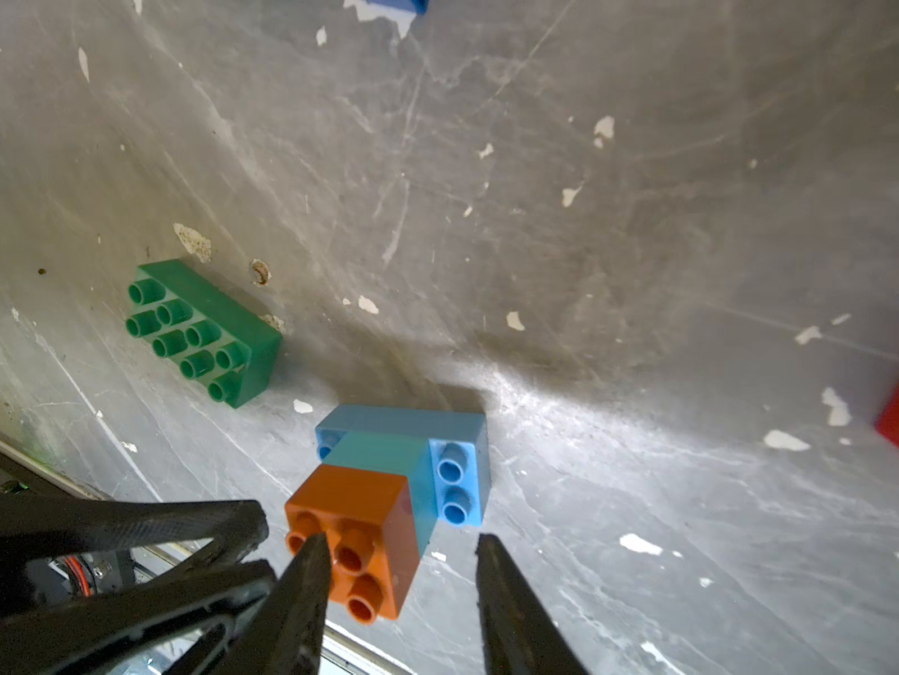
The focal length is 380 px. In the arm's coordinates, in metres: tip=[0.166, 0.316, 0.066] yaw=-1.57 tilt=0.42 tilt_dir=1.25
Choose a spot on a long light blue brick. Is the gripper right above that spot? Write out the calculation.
Long light blue brick: at (456, 462)
Spot straight below the gripper: (420, 509)
Gap right in the picture ~ 0.005 m
Gap up in the picture ~ 0.003 m
Picture right, in the arm's axes = (cos(yaw), sin(yaw)) = (cos(-1.57), sin(-1.57)) = (0.001, -1.000)
Picture up, in the arm's axes = (-sin(yaw), cos(yaw)) = (1.000, 0.001)
Move = gap right * picture right + gap up * picture up = 0.005 * (0.001, -1.000) + 0.003 * (1.000, 0.001) = (0.003, -0.005) m
New position = tip + move = (0.166, 0.316) + (0.003, -0.005) = (0.169, 0.311) m
Length of the move = sqrt(0.003**2 + (-0.005)**2) = 0.006 m
Lined up (within 0.02 m)? 0.006 < 0.02, so yes
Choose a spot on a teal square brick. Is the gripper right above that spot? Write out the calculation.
Teal square brick: at (387, 452)
Spot straight below the gripper: (420, 509)
Gap right in the picture ~ -0.017 m
Gap up in the picture ~ 0.005 m
Picture right, in the arm's axes = (cos(yaw), sin(yaw)) = (cos(-1.57), sin(-1.57)) = (0.001, -1.000)
Picture up, in the arm's axes = (-sin(yaw), cos(yaw)) = (1.000, 0.001)
Move = gap right * picture right + gap up * picture up = -0.017 * (0.001, -1.000) + 0.005 * (1.000, 0.001) = (0.005, 0.017) m
New position = tip + move = (0.166, 0.316) + (0.005, 0.017) = (0.171, 0.333) m
Length of the move = sqrt(0.005**2 + 0.017**2) = 0.018 m
Lined up (within 0.02 m)? 0.018 < 0.02, so yes
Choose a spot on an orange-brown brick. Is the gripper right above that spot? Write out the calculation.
Orange-brown brick: at (358, 525)
Spot straight below the gripper: (420, 509)
Gap right in the picture ~ -0.013 m
Gap up in the picture ~ 0.002 m
Picture right, in the arm's axes = (cos(yaw), sin(yaw)) = (cos(-1.57), sin(-1.57)) = (0.001, -1.000)
Picture up, in the arm's axes = (-sin(yaw), cos(yaw)) = (1.000, 0.001)
Move = gap right * picture right + gap up * picture up = -0.013 * (0.001, -1.000) + 0.002 * (1.000, 0.001) = (0.002, 0.013) m
New position = tip + move = (0.166, 0.316) + (0.002, 0.013) = (0.168, 0.329) m
Length of the move = sqrt(0.002**2 + 0.013**2) = 0.013 m
Lined up (within 0.02 m)? 0.013 < 0.02, so yes
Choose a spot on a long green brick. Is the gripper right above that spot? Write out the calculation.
Long green brick: at (205, 333)
Spot straight below the gripper: (420, 509)
Gap right in the picture ~ -0.103 m
Gap up in the picture ~ 0.029 m
Picture right, in the arm's axes = (cos(yaw), sin(yaw)) = (cos(-1.57), sin(-1.57)) = (0.001, -1.000)
Picture up, in the arm's axes = (-sin(yaw), cos(yaw)) = (1.000, 0.001)
Move = gap right * picture right + gap up * picture up = -0.103 * (0.001, -1.000) + 0.029 * (1.000, 0.001) = (0.029, 0.103) m
New position = tip + move = (0.166, 0.316) + (0.029, 0.103) = (0.195, 0.419) m
Length of the move = sqrt(0.029**2 + 0.103**2) = 0.107 m
Lined up (within 0.02 m)? 0.107 >= 0.02, so no
